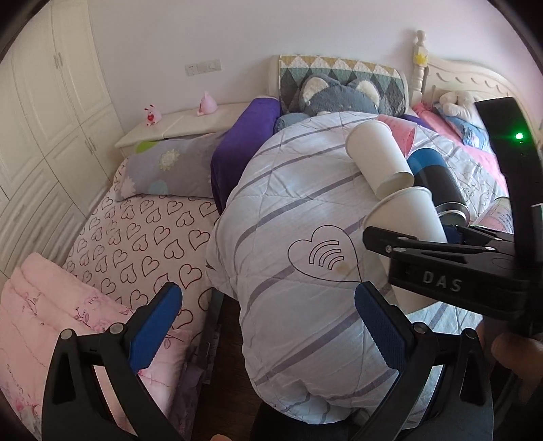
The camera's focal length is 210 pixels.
The nearer to the camera, of the heart-print bed @ column 136, row 237 and pixel column 284, row 199, is pixel column 284, row 199.
Looking through the camera, pixel column 198, row 81 is about one hundred six centimetres away.
As for pixel column 256, row 160 and pixel column 360, row 209, the farther away is pixel column 256, row 160.
In camera coordinates, pixel column 180, row 350 has a depth of thirty-nine centimetres.
From the viewpoint of this photo, pixel column 316, row 130 is thirty-four centimetres away.
